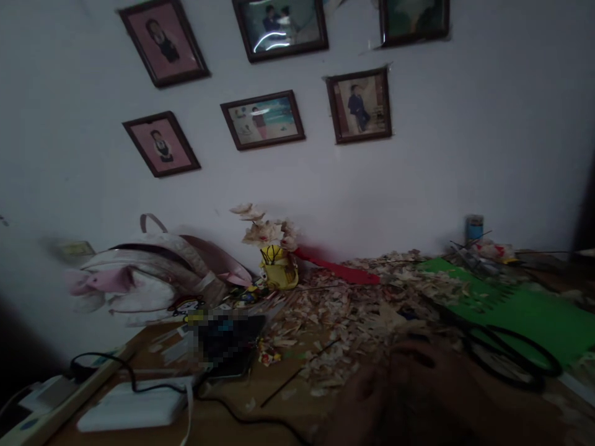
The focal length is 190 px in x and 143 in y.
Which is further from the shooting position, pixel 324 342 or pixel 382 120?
pixel 382 120

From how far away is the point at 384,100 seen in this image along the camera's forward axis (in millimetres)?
475

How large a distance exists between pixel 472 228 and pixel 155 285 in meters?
0.877

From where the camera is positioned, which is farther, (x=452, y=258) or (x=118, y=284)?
(x=452, y=258)

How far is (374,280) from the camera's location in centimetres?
53.8

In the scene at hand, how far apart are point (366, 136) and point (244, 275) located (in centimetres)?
71.8

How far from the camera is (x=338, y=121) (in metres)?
0.513

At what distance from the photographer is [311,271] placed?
0.682 m

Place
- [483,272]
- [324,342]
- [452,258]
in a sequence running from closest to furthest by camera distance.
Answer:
[324,342] < [483,272] < [452,258]

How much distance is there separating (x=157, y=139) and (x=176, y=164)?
3.74 inches

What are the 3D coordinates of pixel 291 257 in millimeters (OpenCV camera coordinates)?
(-18, 148, 636)

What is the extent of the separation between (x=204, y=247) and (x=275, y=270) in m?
0.285

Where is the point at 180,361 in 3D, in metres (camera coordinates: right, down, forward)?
(-0.243, 0.389, 0.444)

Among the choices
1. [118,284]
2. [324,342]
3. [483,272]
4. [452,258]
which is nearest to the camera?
[324,342]

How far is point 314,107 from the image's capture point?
1.687ft

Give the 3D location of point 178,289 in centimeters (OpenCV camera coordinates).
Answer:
(-28.7, 21.7, 51.0)

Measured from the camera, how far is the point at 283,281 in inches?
24.10

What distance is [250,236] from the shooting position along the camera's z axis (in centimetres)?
39.0

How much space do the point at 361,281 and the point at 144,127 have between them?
85.6 centimetres

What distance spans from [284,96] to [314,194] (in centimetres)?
35.2

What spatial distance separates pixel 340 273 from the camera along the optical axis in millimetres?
601

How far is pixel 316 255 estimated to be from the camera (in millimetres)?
666

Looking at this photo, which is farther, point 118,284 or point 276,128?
point 276,128
